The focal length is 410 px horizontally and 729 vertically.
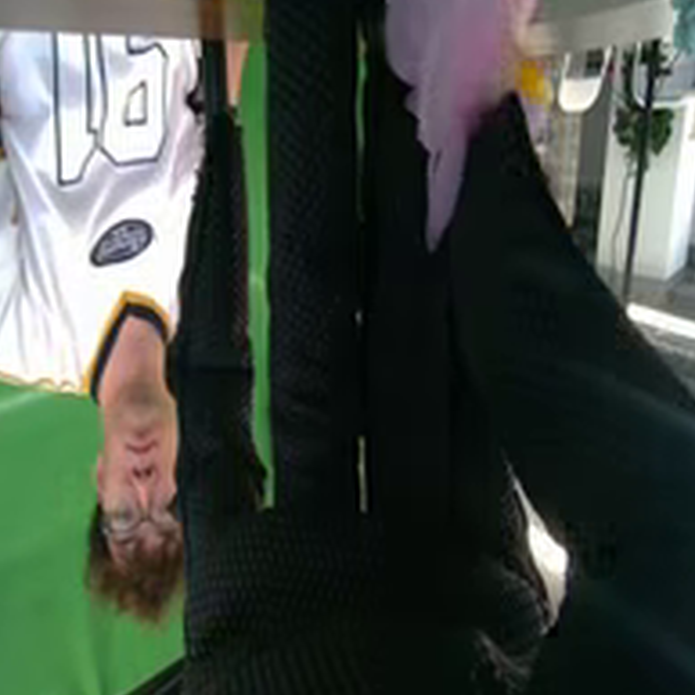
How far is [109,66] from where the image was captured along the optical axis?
51.0 centimetres

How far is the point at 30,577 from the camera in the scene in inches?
43.68

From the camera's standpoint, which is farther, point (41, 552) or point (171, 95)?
point (41, 552)

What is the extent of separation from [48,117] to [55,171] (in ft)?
0.138

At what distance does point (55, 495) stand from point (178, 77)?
90.5cm

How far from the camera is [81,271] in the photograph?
57.9cm

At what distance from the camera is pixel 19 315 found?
0.520m

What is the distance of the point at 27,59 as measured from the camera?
1.472ft

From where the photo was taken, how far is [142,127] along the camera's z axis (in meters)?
0.573

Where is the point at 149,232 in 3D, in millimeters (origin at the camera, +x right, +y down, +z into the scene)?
(-320, -105, 642)

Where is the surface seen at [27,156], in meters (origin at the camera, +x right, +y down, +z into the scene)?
(-0.394, -0.132, 0.480)

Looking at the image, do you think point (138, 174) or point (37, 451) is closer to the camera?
point (138, 174)

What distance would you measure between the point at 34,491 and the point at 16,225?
79.2 centimetres

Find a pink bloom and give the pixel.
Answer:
(462,27)

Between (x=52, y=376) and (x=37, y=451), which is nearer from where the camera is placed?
(x=52, y=376)

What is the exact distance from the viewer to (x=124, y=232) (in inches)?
24.02

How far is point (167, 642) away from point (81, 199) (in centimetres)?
120.3

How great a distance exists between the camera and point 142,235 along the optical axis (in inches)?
25.00
